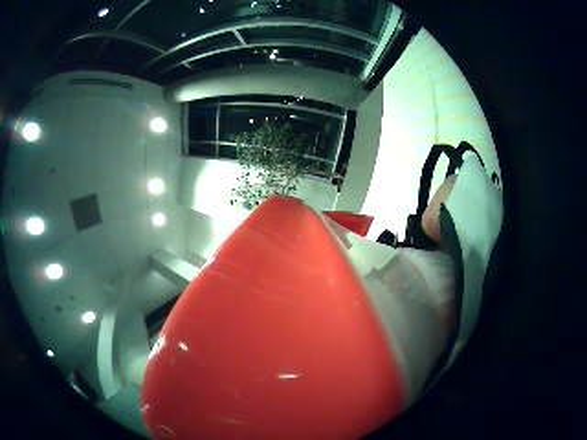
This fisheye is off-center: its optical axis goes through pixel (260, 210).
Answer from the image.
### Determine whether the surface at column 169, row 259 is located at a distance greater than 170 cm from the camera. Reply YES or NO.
YES

